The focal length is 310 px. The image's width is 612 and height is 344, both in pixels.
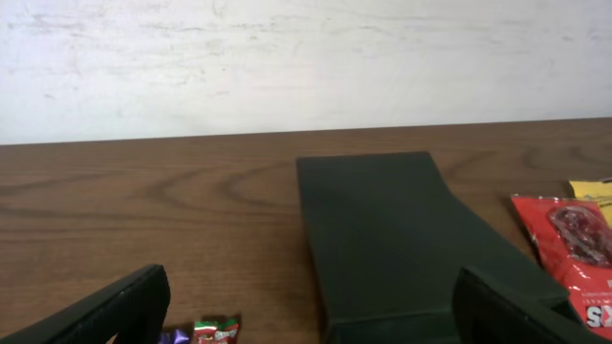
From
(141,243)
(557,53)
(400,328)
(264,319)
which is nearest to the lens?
(400,328)

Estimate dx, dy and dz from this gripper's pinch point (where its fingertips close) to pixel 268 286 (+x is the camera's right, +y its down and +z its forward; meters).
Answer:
(-0.041, 0.083, 0.225)

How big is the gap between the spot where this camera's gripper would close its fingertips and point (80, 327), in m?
0.06

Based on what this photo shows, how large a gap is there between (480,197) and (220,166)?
0.35 meters

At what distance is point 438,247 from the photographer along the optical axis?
306 millimetres

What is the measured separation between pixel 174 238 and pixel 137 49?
0.803 ft

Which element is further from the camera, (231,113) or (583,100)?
(583,100)

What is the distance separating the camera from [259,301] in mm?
309

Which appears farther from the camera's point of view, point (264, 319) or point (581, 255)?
point (581, 255)

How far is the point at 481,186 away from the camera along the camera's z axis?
1.396ft

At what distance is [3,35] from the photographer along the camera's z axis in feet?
1.20

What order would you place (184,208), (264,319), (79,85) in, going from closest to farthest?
1. (264,319)
2. (184,208)
3. (79,85)

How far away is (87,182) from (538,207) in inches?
21.88

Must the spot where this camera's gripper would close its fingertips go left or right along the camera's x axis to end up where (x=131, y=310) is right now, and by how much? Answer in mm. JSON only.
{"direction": "left", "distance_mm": 44}

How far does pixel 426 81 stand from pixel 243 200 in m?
0.32

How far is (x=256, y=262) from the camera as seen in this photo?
1.103ft

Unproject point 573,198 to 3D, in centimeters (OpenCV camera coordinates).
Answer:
(36.2, 3.5, 42.0)

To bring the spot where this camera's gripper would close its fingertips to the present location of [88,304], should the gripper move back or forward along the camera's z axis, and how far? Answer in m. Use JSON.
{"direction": "back", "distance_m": 0.029}

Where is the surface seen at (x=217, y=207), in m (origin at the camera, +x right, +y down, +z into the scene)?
(-0.111, 0.043, 0.379)

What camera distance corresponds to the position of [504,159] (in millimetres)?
464

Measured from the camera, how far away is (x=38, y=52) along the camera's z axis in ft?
1.25

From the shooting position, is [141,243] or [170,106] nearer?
[141,243]

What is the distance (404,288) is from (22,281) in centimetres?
36.9

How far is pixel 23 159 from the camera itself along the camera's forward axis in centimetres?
41.2

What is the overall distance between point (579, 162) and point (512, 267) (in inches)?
12.47

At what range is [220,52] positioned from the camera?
0.41m

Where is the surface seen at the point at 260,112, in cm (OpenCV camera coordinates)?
(-7.4, -9.2, 47.5)
